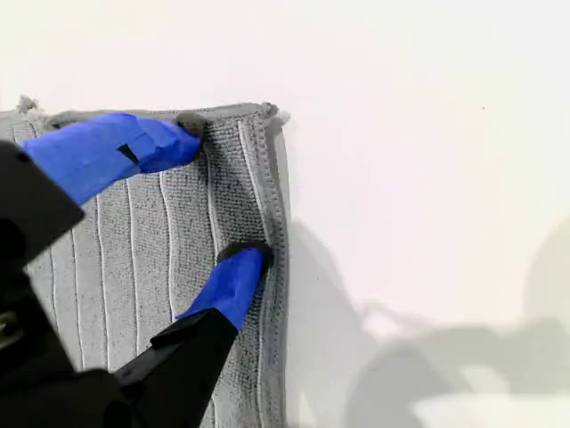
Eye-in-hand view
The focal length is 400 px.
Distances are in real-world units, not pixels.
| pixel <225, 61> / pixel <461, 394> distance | 5 inches |
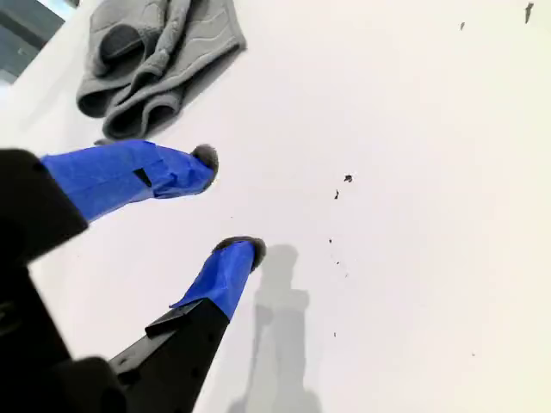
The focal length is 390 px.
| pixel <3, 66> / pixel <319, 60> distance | 113 inches |
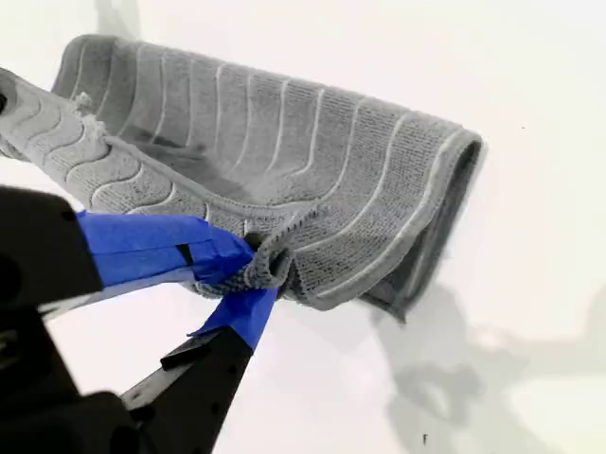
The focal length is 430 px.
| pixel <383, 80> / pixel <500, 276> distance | 4 inches |
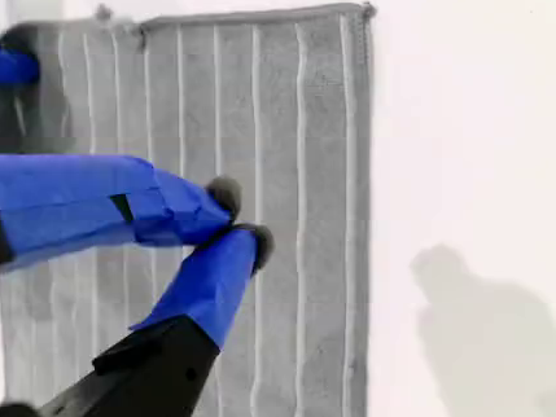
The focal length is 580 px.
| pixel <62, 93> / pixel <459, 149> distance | 10 inches |
